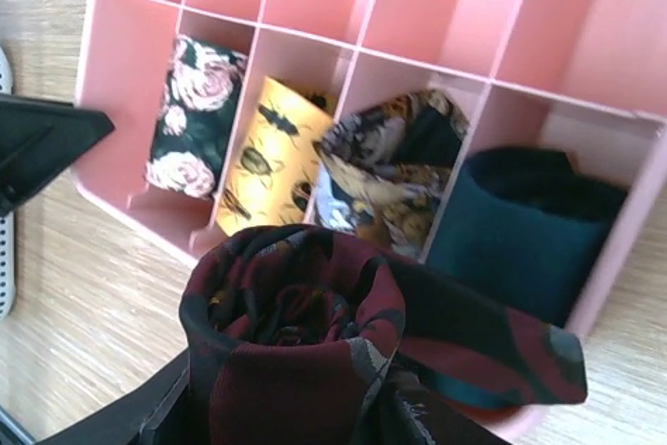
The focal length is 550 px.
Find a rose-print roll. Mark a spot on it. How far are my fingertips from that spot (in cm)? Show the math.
Where the fingertips would meet: pixel (285, 353), depth ≈ 14.9 cm
Rose-print roll: pixel (201, 93), depth ≈ 26.2 cm
Forward = object depth - fingertip depth = 26.2 - 14.9 = 11.3 cm
Right of the fingertips ≈ -4.2 cm
Down from the fingertips ≈ -11.0 cm
Distance = √(forward² + right² + down²) = √(11.3² + (-4.2)² + (-11.0)²) = 16.3 cm
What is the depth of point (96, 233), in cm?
48.4
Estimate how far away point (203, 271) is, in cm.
11.9
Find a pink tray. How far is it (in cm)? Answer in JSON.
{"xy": [590, 54], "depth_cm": 22.7}
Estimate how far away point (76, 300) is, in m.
0.52
